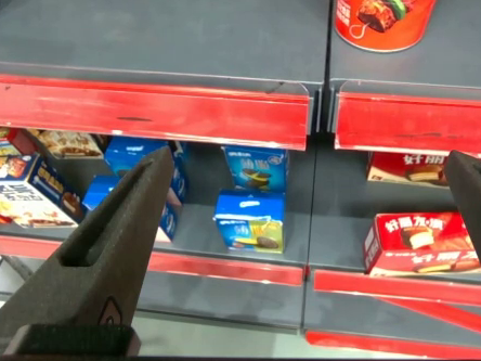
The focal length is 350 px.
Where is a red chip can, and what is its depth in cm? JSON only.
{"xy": [386, 3], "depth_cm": 23.5}
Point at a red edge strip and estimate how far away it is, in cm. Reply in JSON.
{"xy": [178, 263], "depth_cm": 63.4}
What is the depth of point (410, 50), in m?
0.268
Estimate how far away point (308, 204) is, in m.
0.674
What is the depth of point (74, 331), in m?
0.063
